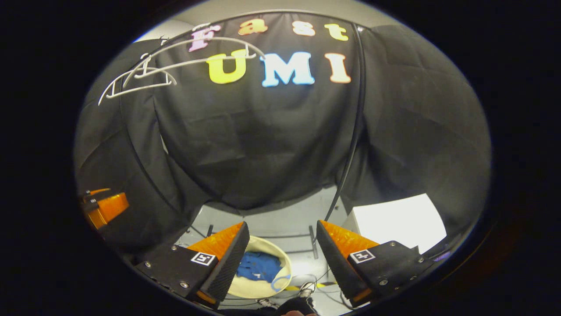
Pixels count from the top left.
Prompt: Is the spot at 195,228 nearer the camera than the spot at 190,70 is?
(a) Yes (b) No
Response: b

Prompt: How far do you reckon the spot at 332,128 is from the spot at 336,100?
(a) 9.4 inches (b) 33.5 inches (c) 5.0 inches (d) 17.8 inches
Response: a

Prompt: The spot at 275,203 further away than the spot at 336,100?
(a) No (b) Yes
Response: b

Prompt: Distance from the spot at 288,215 to the spot at 275,203?
(a) 3.0 inches (b) 6.4 inches
Response: b

Prompt: How far into the scene is the spot at 295,163, counting from the camera?
(a) 39.9 inches (b) 65.0 inches
Response: a

